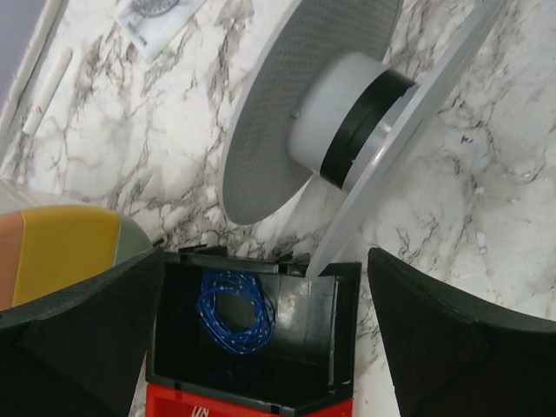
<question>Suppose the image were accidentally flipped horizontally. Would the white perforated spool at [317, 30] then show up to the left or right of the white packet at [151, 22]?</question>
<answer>Left</answer>
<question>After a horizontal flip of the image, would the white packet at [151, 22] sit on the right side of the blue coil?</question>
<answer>Yes</answer>
